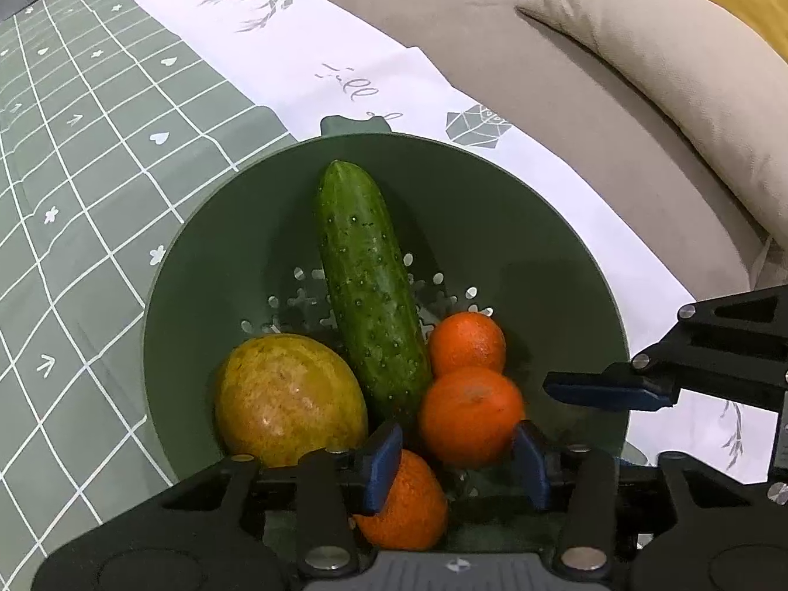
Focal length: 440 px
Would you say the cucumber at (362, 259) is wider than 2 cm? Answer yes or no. Yes
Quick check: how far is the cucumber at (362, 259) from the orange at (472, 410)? 8.1 cm
